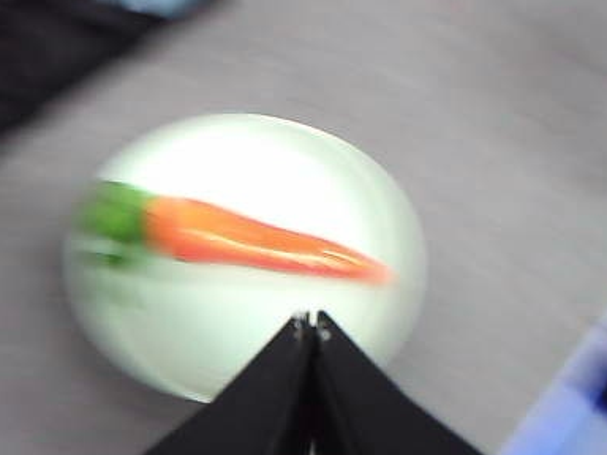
Tell me how long the carrot at (177, 228) is, end to end. Reply in plain English. Answer: The length of the carrot at (177, 228) is about 8.6 inches.
Find the true width of the carrot at (177, 228). Reply in plain English. Answer: From the image, the width of the carrot at (177, 228) is estimated at 1.3 inches.
